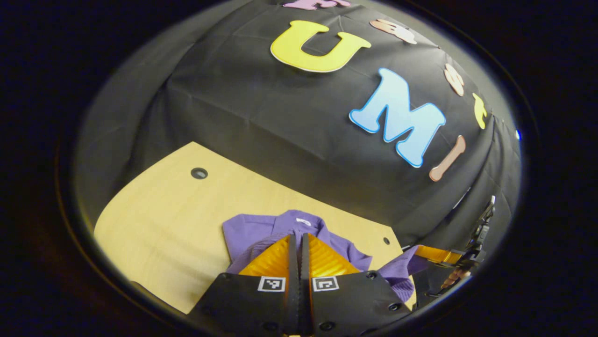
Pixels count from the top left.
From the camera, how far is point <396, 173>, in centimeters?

Maybe 57.0 centimeters.

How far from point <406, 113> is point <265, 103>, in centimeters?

55.3 centimeters or so.

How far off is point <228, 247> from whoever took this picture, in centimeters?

That's 27.6 centimeters.

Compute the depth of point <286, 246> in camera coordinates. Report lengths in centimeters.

About 11.0 centimeters.

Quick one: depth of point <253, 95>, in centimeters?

47.2 centimeters, roughly.

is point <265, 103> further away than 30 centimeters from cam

Yes

